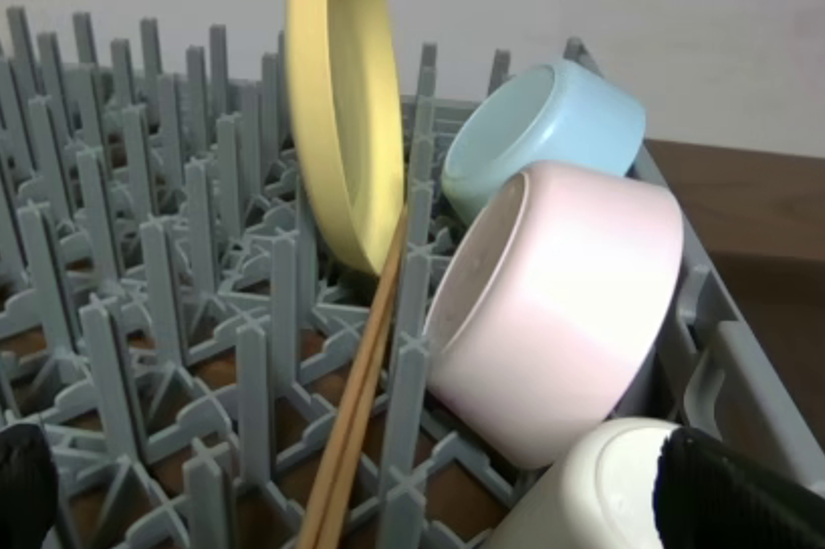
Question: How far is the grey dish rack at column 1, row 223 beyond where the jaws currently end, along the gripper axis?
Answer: 24 centimeters more.

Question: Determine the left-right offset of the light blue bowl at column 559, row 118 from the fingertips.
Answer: That's 10 centimeters to the right.

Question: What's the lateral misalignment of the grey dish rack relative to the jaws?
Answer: About 18 centimeters to the left.

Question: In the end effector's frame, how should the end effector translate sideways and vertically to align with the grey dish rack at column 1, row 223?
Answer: Go 18 centimeters to the left and 7 centimeters down.

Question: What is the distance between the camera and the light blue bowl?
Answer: Estimated at 32 centimeters.

